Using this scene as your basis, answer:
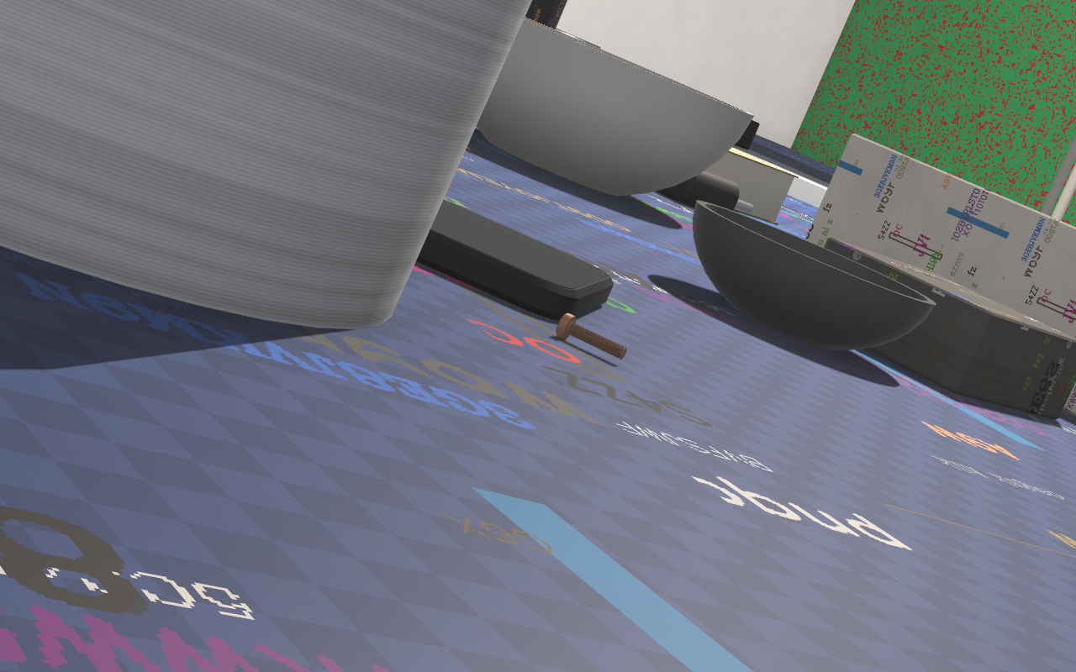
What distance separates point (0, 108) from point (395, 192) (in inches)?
2.95

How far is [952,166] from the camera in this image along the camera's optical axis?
11.982 feet

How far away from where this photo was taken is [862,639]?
305 mm

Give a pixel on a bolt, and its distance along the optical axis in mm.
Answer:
(588, 337), 465 mm

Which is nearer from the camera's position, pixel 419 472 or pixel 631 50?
pixel 419 472

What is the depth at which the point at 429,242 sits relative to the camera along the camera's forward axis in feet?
1.602

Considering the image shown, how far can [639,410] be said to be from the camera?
41.8 centimetres

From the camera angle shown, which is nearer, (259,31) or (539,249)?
(259,31)

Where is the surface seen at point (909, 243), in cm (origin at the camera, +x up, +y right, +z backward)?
(3.8, 15.2, -85.5)

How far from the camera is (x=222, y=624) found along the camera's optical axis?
0.661 ft

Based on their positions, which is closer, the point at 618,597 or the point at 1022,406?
the point at 618,597

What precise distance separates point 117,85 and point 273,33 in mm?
26

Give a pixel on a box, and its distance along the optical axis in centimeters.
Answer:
(976, 343), 71.0 centimeters

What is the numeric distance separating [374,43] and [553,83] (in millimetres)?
551

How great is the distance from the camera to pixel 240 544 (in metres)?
0.228

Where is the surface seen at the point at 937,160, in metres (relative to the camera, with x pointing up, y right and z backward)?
(0.308, 0.702, -3.683)

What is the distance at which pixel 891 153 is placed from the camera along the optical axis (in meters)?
0.859

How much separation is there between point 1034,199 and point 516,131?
2.709 metres

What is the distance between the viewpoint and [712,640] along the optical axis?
0.270 meters
